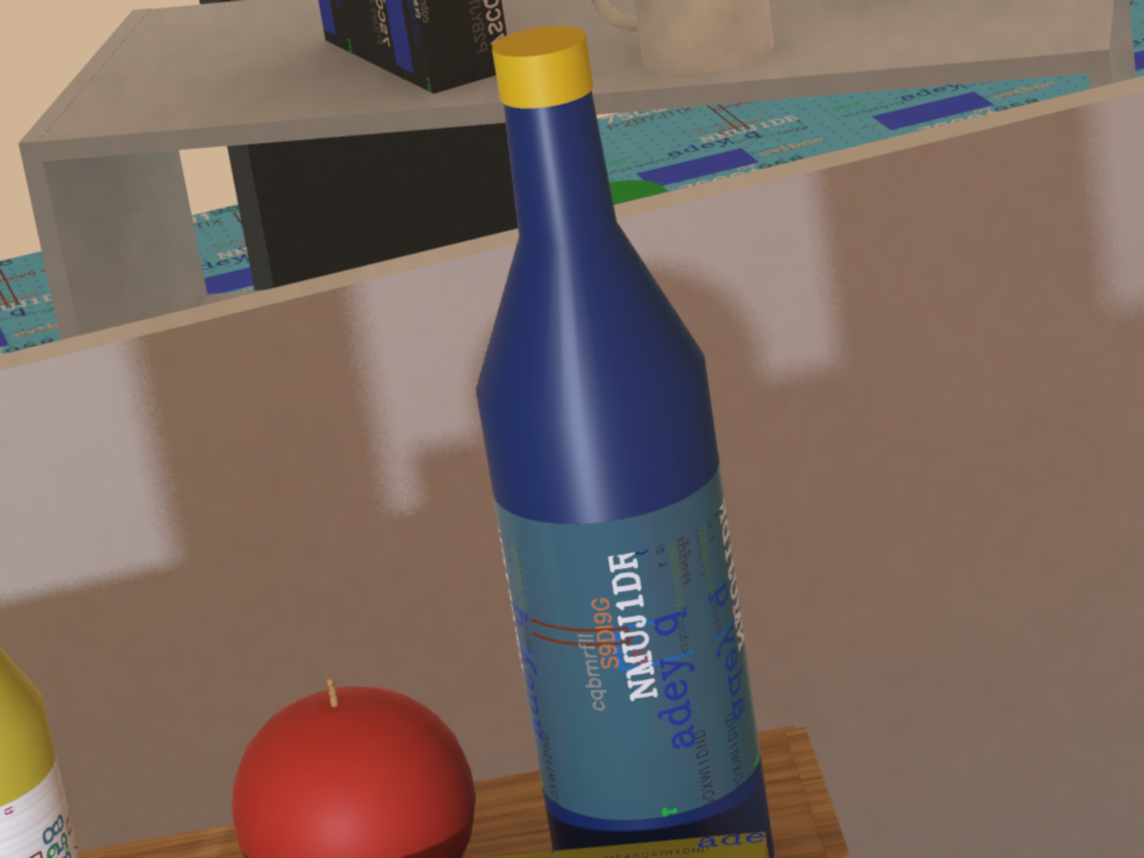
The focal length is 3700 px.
Input: Depth to pixel (673,332), please. (in centimetres) Spell it out.
Output: One hundred twenty centimetres
Input: Tell me the distance between the bottle at (609,498) and pixel (418,818). (in centimetres) Spell it out.
Output: Fourteen centimetres
Input: distance from camera to the bottle at (609,498), in centimetres? Spell it out.
Output: One hundred nineteen centimetres
